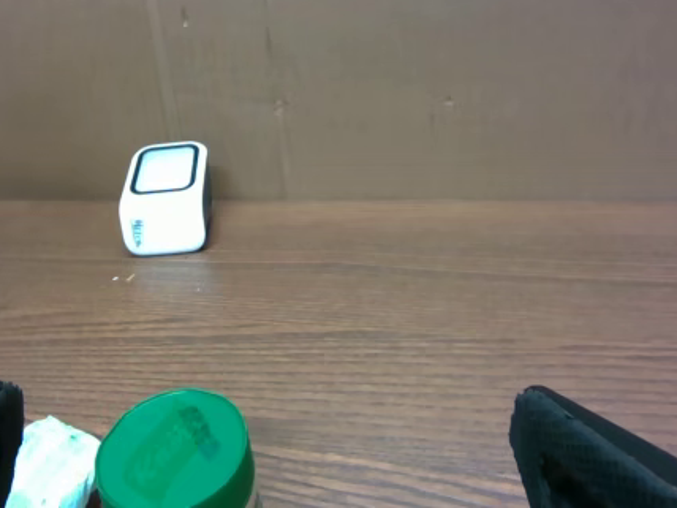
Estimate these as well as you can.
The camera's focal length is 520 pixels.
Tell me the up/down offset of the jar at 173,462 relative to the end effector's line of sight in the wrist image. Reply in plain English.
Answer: Shift 4.2 inches down to line up.
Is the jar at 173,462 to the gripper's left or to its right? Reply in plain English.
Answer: Left, judging by the image.
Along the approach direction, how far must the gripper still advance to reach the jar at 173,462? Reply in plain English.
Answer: Close to 3.1 inches.
